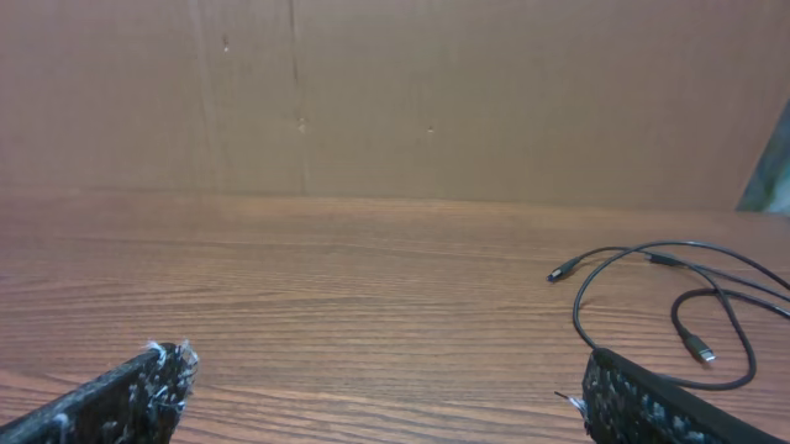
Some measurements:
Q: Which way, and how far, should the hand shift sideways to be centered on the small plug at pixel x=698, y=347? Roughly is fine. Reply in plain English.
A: The lateral move that lines the hand up with the small plug at pixel x=698, y=347 is 26 centimeters to the right.
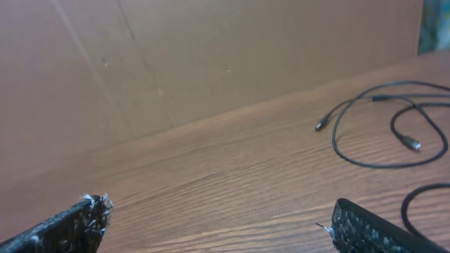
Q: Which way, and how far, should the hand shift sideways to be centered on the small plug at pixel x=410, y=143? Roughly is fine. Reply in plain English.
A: The lateral move that lines the hand up with the small plug at pixel x=410, y=143 is 26 centimeters to the right.
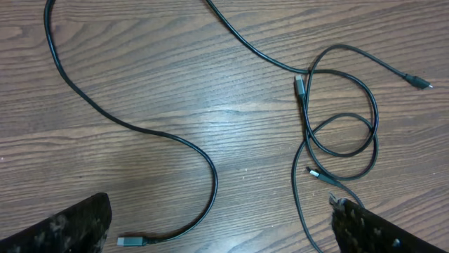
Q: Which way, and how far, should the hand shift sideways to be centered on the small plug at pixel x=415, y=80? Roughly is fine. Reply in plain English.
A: The lateral move that lines the hand up with the small plug at pixel x=415, y=80 is 28 centimeters to the right.
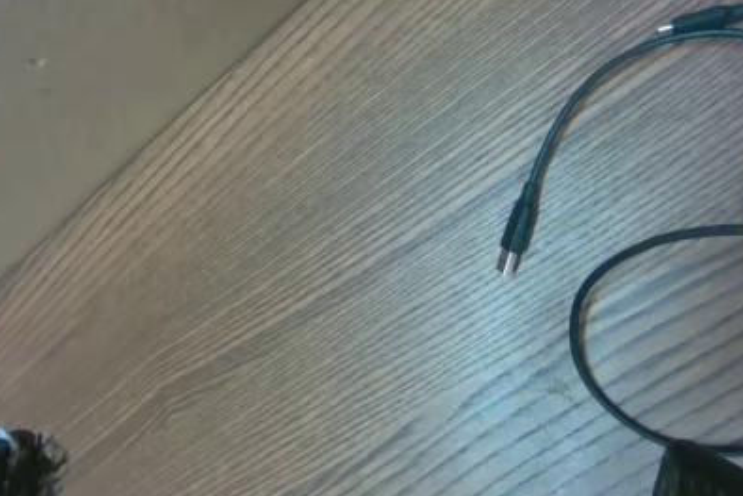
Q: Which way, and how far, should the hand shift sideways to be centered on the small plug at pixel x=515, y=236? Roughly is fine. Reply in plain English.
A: The lateral move that lines the hand up with the small plug at pixel x=515, y=236 is 8 centimeters to the right.
